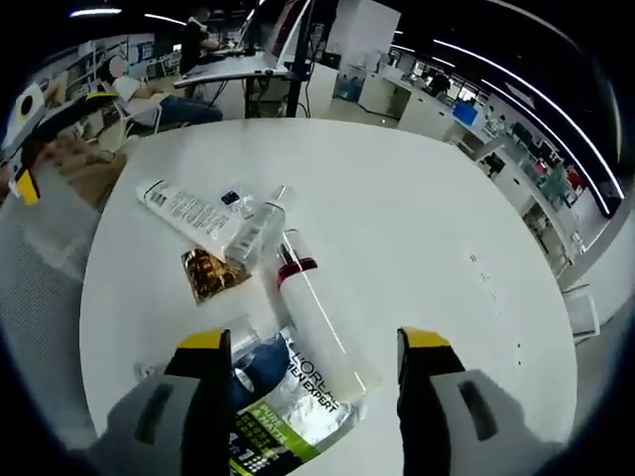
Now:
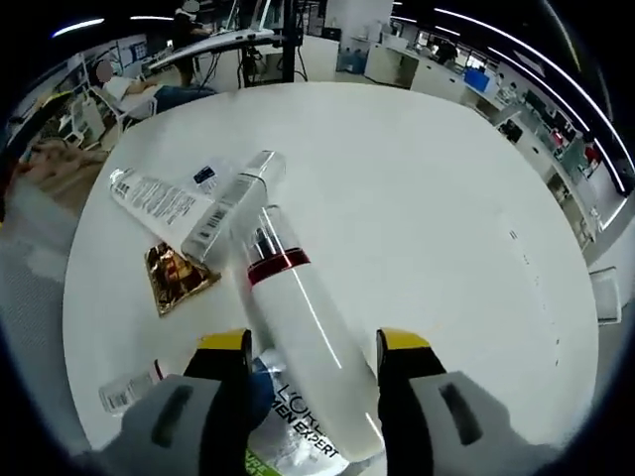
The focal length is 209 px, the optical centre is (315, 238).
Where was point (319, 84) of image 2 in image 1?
[324, 122]
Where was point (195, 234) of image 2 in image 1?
[238, 244]
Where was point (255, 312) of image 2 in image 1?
[276, 302]
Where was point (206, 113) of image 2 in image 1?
[224, 139]
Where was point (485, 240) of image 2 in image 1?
[447, 261]
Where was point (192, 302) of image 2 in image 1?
[226, 295]
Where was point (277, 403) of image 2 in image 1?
[291, 365]
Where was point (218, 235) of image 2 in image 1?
[253, 246]
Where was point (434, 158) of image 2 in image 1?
[410, 195]
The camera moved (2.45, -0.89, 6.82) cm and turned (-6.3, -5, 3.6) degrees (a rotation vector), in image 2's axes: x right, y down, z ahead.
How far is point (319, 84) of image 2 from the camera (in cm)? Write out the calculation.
Same point in image 1: (324, 122)
Lens distortion: too large to triangulate
Estimated depth ≈ 37.6 cm
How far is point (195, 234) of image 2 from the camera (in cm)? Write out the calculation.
Same point in image 1: (238, 244)
Lens distortion: too large to triangulate
Estimated depth ≈ 12.7 cm
